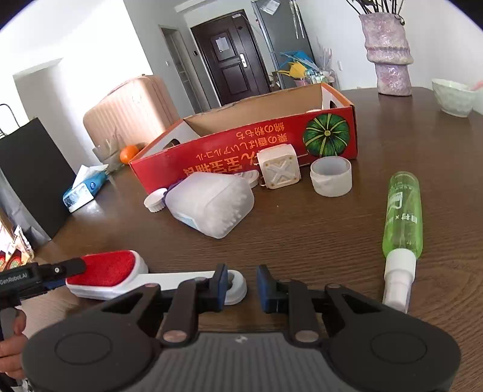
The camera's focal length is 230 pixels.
**Question:** How about the square white container located at (x=279, y=170), does it exceed 0.019 m across?
A) Yes B) No
**Answer:** A) Yes

**Question:** Estimate the camera's range to the red cardboard box located at (x=247, y=145).
A) 0.269 m B) 0.576 m C) 2.645 m D) 1.235 m
**Answer:** A) 0.269 m

**Question:** Which of these two is further from the camera: the square white container located at (x=279, y=170), the handle located at (x=235, y=286)?
A) the square white container B) the handle
**Answer:** A) the square white container

**Question:** What's the depth to the green spray bottle located at (x=401, y=220)?
A) 0.130 m B) 0.036 m C) 0.068 m D) 0.249 m
**Answer:** A) 0.130 m

**Question:** Distance from the red cardboard box located at (x=247, y=145) to the brush located at (x=106, y=268)?
A) 0.062 m B) 0.095 m C) 0.217 m D) 0.143 m
**Answer:** C) 0.217 m

**Question:** How far apart, point to point, are the handle located at (x=235, y=286) and the square white container located at (x=279, y=170)?
A) 0.083 m B) 0.146 m
**Answer:** B) 0.146 m

